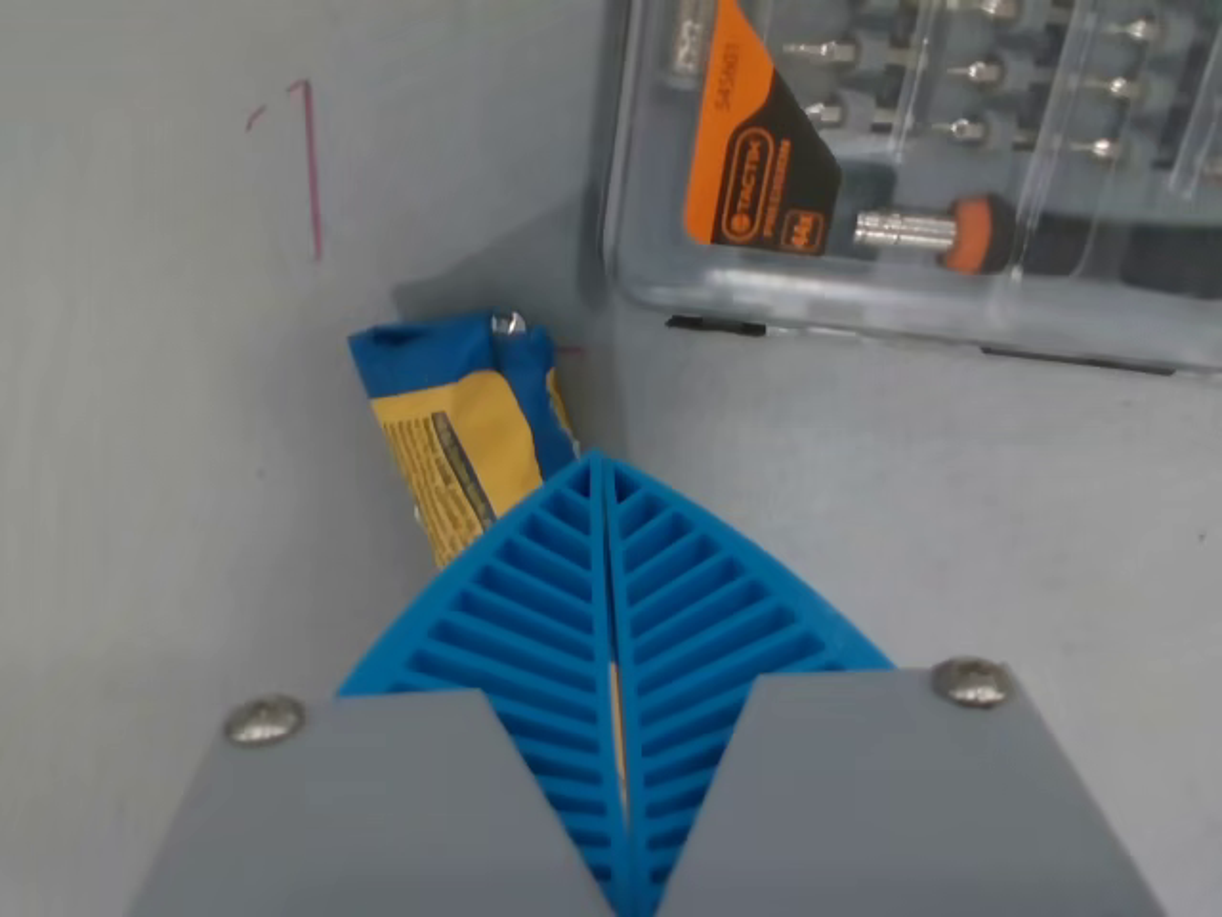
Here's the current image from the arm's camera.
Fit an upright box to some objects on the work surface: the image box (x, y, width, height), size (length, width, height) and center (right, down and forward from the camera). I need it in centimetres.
- blue and yellow packet: [349, 313, 230, 254]; [4.3, 3.7, 3.3]; [-2.6, -1.0, 22.0] cm

